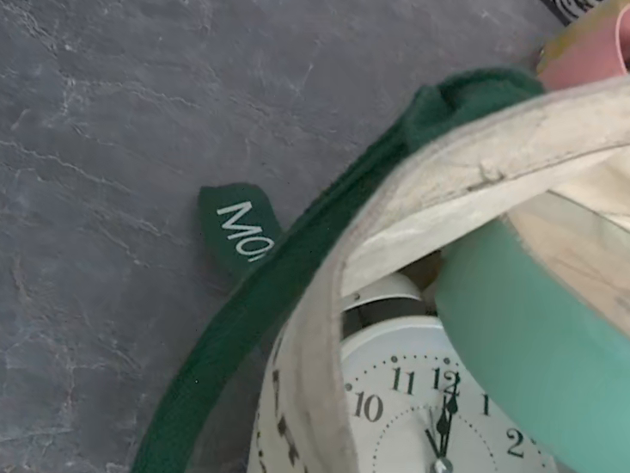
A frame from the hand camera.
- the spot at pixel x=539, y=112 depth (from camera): 12 centimeters
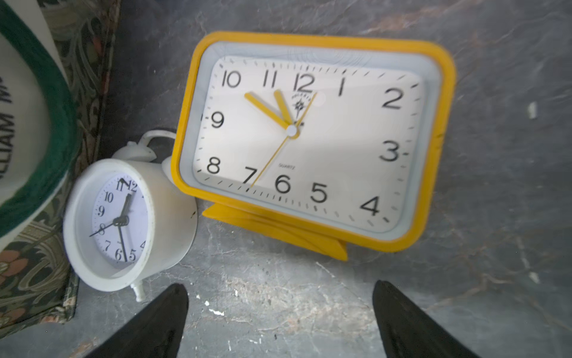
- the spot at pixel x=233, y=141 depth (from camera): 13 centimeters
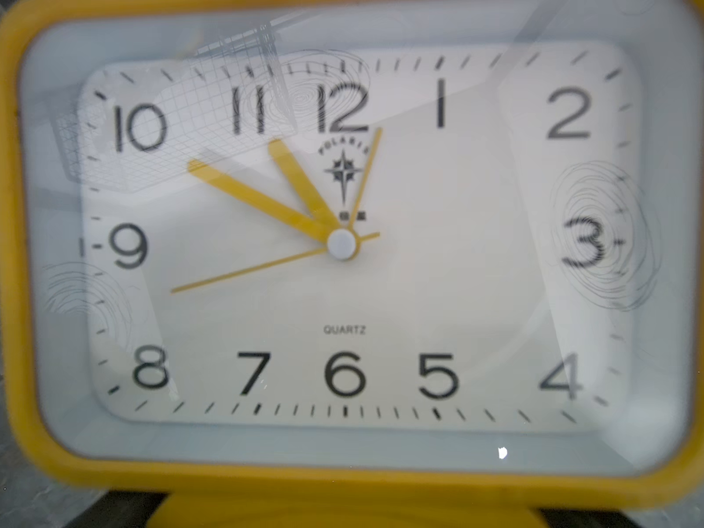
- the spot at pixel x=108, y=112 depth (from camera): 8 centimeters
